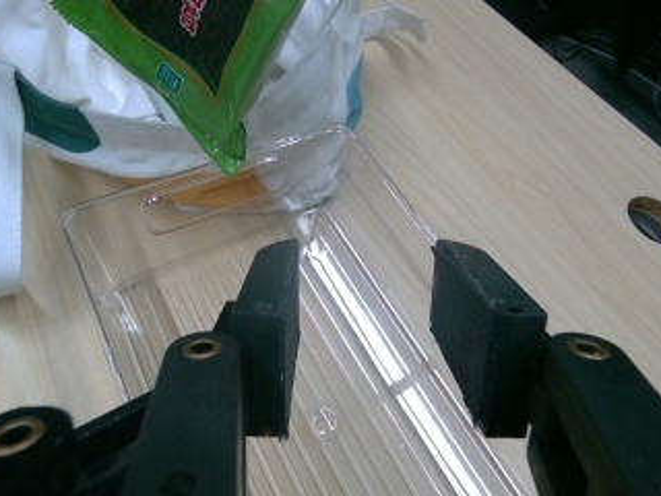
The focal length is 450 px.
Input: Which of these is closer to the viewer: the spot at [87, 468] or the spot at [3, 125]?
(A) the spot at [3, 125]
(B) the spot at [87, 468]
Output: B
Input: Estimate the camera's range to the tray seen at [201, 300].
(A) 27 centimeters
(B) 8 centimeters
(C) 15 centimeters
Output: A
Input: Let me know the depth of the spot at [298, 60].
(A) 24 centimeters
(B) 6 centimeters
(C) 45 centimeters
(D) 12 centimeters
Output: A
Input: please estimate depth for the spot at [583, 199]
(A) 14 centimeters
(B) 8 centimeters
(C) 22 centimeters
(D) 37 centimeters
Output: D
